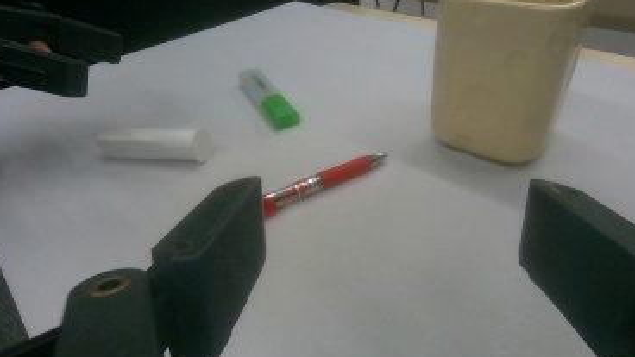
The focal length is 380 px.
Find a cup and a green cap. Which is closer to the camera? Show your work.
Cup: at (513, 14), depth: about 21.2 cm
Green cap: at (283, 118), depth: about 32.6 cm
Depths: 21.2 < 32.6
Closer to the camera: cup
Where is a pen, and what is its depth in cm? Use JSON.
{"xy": [309, 187], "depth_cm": 25.5}
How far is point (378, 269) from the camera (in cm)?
20.8
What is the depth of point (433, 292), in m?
0.196
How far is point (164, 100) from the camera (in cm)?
38.6
